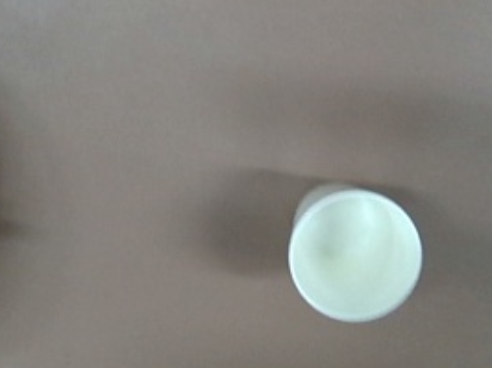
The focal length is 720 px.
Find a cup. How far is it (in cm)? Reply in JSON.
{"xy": [356, 254], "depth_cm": 43.5}
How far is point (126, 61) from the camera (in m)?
0.48
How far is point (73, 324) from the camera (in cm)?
51.1
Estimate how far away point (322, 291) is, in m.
0.43
